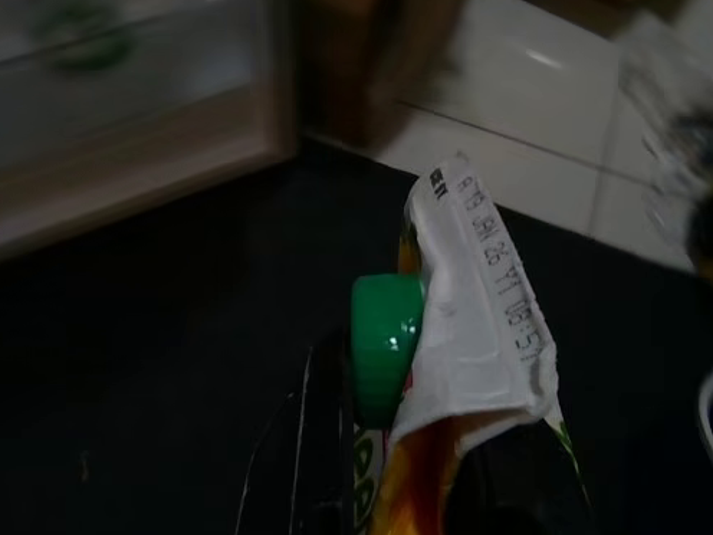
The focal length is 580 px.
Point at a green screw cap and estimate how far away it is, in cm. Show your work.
Pixel: (385, 340)
Opposite edges: (386, 273), (386, 429)
Apparent size = 429 - 273 = 156 px
True size ≈ 2.5 cm
Depth = focal length * true size / apparent size = 580 * 2.5 / 156 = 9.3 cm
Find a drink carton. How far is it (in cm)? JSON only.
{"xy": [472, 347], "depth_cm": 7.4}
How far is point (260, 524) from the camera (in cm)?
6.7
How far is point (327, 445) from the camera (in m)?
0.071
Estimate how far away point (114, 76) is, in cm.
45.9
